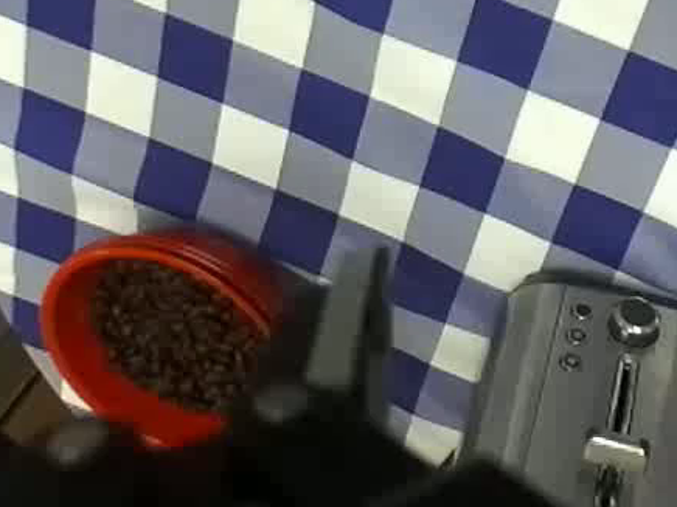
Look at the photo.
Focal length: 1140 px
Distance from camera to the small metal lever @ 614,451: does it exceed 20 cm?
Yes.

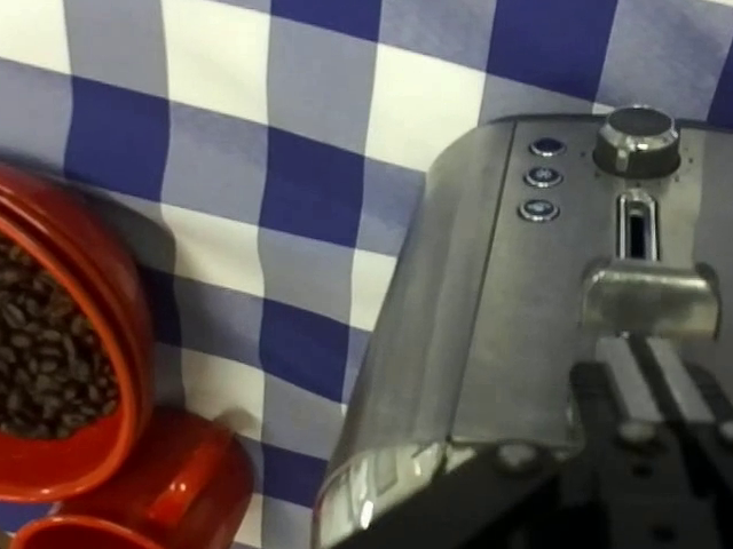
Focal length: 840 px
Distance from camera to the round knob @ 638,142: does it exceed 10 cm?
Yes.

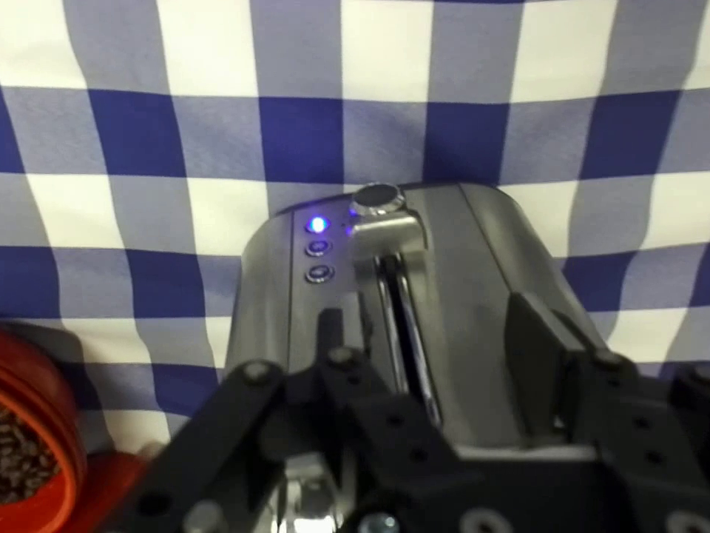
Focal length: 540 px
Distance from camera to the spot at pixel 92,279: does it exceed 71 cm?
No.

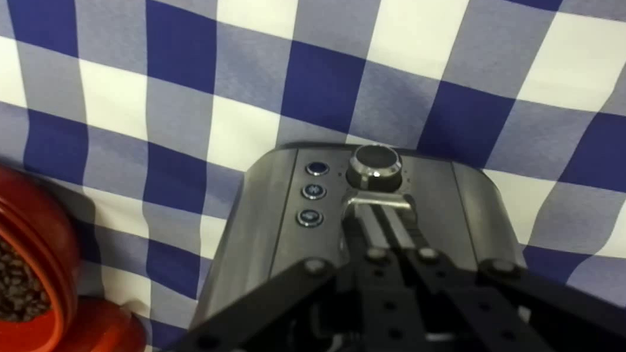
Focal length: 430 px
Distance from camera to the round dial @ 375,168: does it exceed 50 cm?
No.

